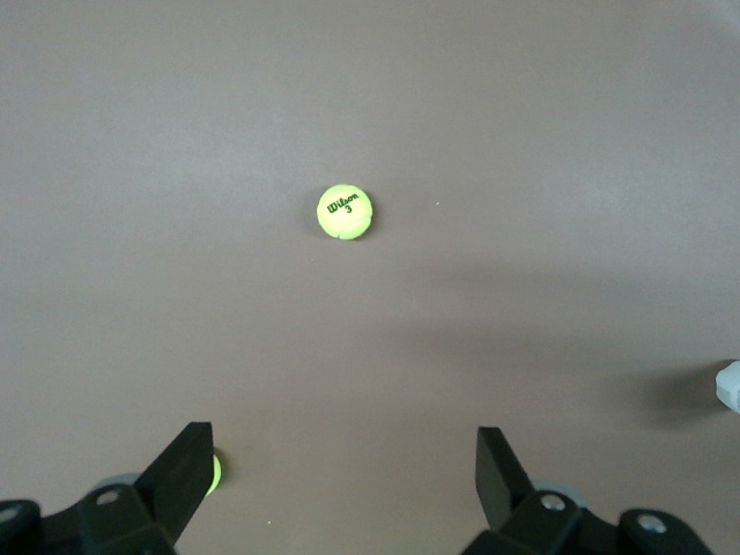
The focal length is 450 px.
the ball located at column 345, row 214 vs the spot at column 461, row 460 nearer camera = The ball located at column 345, row 214
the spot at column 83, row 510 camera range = 10.2 cm
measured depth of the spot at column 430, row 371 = 63.4 cm
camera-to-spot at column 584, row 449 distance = 65.1 cm
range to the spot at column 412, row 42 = 56.8 cm
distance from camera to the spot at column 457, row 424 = 64.6 cm
